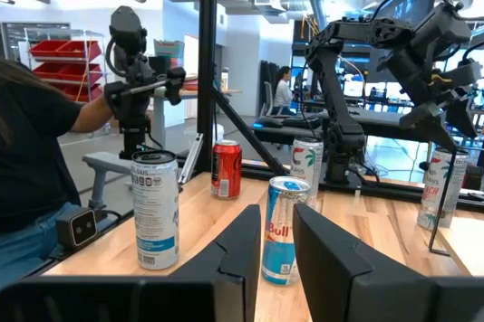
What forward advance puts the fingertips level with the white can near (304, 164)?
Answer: 40.8 cm or so.
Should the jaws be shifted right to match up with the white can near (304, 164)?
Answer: Yes
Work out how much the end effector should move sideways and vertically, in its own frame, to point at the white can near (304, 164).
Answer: It's 8.6 cm to the right and 13.1 cm down in the gripper's frame.
